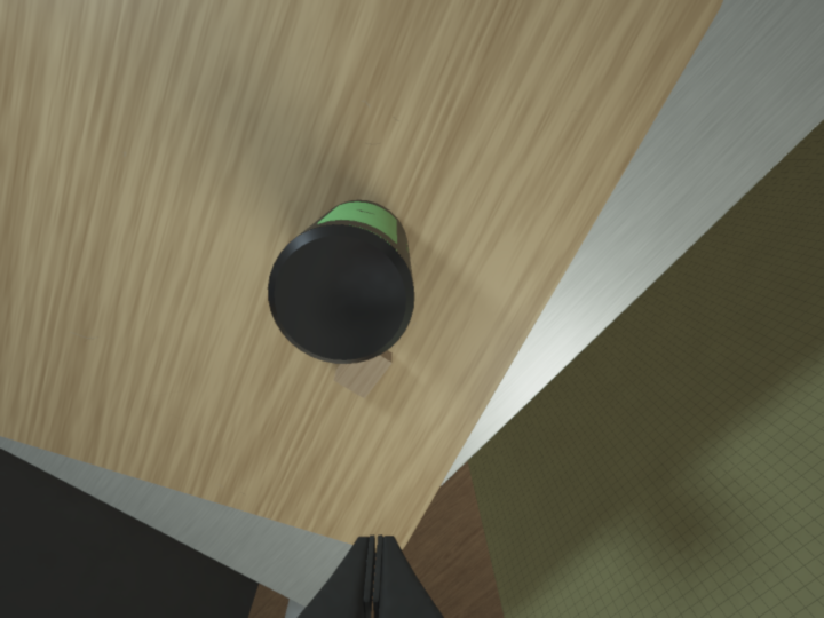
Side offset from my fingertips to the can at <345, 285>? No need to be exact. Left by 2 cm.
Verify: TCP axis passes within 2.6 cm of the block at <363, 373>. No.
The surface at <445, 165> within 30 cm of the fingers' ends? Yes.
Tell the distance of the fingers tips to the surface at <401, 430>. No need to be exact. Roughly 23 cm.
